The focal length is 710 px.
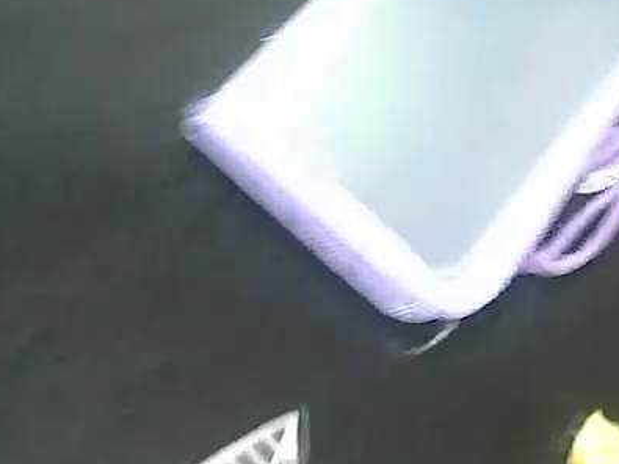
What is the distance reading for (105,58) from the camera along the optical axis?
0.843 ft

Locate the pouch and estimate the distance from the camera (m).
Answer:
[472,80], 0.276 m

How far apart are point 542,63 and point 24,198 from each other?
7.89 inches

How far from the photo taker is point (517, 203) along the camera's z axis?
262 mm

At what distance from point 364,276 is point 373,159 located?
43mm

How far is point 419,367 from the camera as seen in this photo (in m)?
0.262

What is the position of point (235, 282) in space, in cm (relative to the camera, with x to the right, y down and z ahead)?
(-2.6, 1.8, 25.4)

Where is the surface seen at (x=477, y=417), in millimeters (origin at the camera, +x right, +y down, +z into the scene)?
(63, 70, 263)

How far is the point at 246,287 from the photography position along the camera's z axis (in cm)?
25.5

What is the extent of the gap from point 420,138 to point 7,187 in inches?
5.76

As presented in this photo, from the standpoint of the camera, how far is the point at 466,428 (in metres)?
0.262

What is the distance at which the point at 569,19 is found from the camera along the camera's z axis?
0.942 feet

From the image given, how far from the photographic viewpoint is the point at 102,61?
0.257 meters

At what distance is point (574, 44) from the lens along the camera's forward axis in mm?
286

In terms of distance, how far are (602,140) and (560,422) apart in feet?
0.369
